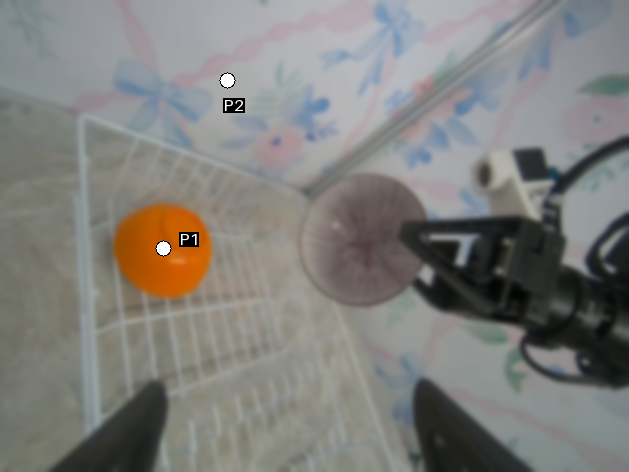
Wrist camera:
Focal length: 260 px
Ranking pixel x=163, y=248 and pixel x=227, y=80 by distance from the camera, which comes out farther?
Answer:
pixel x=227, y=80
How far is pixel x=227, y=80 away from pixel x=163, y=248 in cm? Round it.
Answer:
30 cm
